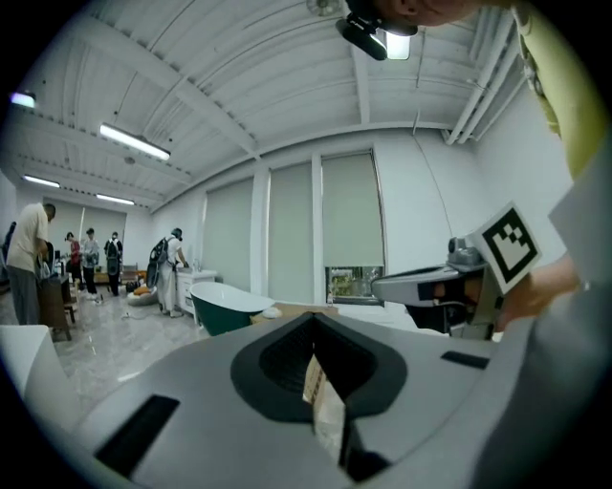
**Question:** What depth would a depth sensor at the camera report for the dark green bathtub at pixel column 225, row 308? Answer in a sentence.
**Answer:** In this image, the depth of the dark green bathtub at pixel column 225, row 308 is roughly 1.3 m.

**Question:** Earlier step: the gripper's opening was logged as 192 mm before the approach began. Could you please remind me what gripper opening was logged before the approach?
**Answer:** The gripper opening was logged as 192 mm.

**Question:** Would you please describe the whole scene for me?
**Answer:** This is a wide fisheye view of a bright room with white walls, tall windows with pale blinds and several people standing on the left. A grey gripper with a black centre fills the foreground, and a tub with a dark green outside and a white inside stands beyond it. On the right, someone in a yellow top is close to the camera, near a device with a black-and-white square marker.

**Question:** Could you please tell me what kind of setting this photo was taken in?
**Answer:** A large indoor room

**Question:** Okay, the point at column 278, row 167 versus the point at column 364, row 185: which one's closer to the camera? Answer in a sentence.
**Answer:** Between the point at column 278, row 167 and the point at column 364, row 185, the one more in the foreground is the point at column 364, row 185.

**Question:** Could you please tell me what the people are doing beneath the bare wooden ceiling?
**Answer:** The ceiling is actually white with beams and strip lights, rather than bare wood.

